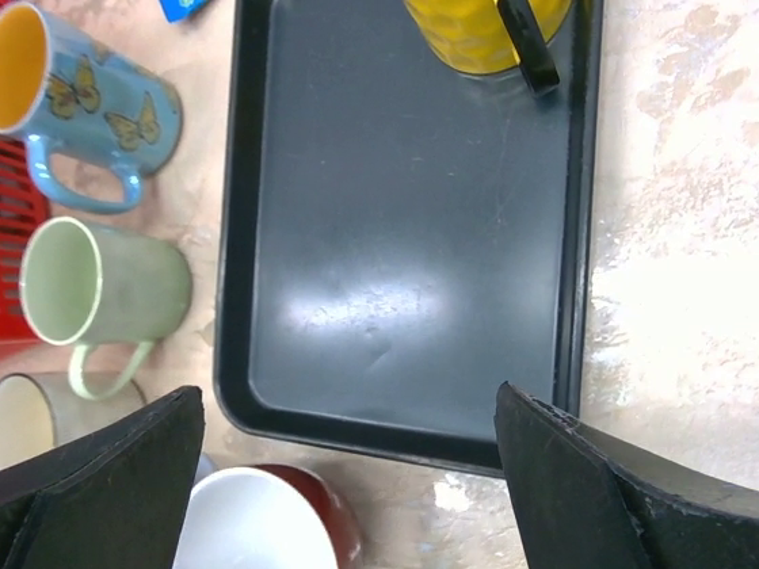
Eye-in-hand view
Query: What's the left-right separation from the fingertips to the white cup seen at [33, 413]? (in cm) Digits only. Positive means right.
Result: -24.7
Query: What lateral offset do the fingertips have to make up to be aligned with the yellow mug seen at [481, 37]? (in cm) Digits only. Count right as positive.
Result: 6.9
Query: How far from the camera would you say the yellow mug seen at [481, 37] is? (in cm) Digits only.
Result: 27.8
Query: Along the approach vector, what's the offset from the TCP to the white cup seen at [33, 413]? (in cm) Digits only.
Result: 13.2
